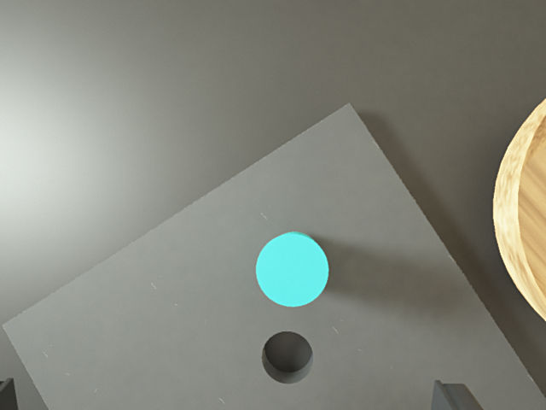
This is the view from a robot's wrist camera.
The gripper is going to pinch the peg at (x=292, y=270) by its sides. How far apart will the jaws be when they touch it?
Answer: 2.3cm.
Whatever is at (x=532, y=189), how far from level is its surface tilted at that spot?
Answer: 0 deg.
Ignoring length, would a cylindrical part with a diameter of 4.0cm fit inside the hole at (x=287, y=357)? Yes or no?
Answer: No.
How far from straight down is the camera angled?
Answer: 5 deg.
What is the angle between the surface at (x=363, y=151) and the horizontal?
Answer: 0 deg.
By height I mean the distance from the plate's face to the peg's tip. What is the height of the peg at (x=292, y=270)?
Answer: 5.4cm.
